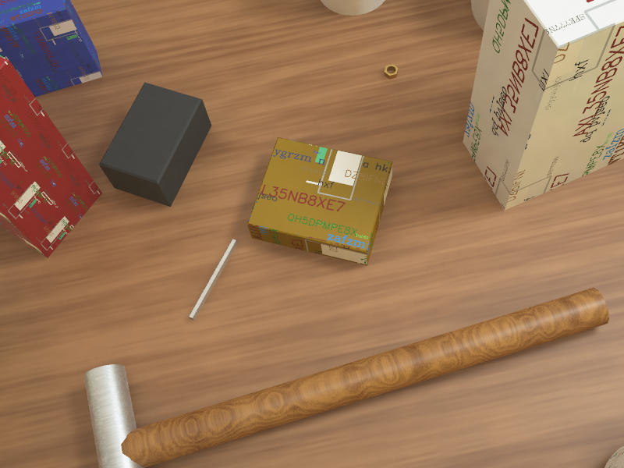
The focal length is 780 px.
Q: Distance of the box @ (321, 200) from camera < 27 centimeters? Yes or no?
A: No.
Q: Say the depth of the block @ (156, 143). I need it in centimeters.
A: 55.4 centimeters.
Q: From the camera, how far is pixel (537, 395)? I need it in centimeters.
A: 50.0 centimeters.
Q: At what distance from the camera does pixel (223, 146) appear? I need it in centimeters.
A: 59.4 centimeters.
